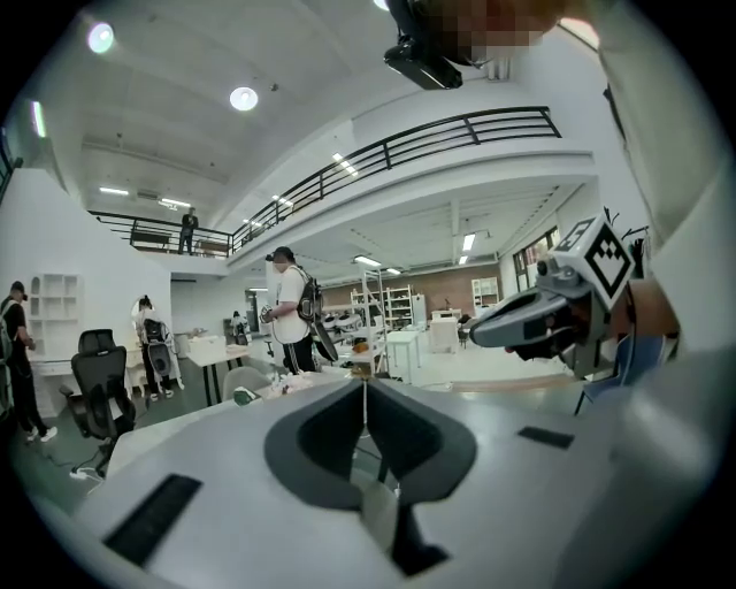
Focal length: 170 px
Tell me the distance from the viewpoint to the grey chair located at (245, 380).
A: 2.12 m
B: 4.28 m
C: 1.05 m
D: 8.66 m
C

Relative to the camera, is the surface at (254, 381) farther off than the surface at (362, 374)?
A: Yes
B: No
B

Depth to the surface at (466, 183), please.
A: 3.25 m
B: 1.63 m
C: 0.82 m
B

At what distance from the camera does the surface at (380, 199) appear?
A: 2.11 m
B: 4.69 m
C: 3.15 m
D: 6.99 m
A

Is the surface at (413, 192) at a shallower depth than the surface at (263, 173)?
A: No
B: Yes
B

